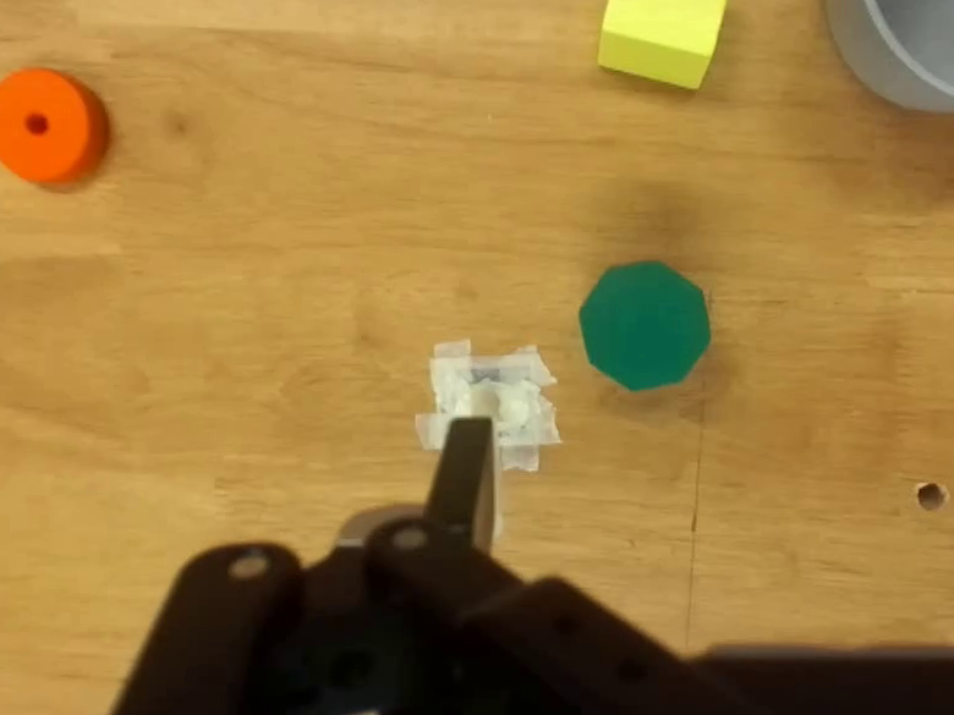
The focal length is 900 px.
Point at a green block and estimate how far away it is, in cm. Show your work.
Position in the image: (643, 308)
Edge pixels: (592, 289), (696, 360)
Size in the image = √((696 - 592)² + (360 - 289)²) = 126 px
Physical size ≈ 3.7 cm
Depth = focal length · physical size / size in the image = 900 · 3.7 / 126 = 26.4 cm
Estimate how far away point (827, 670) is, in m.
0.094
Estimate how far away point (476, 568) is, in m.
0.109
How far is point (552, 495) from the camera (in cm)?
31.0
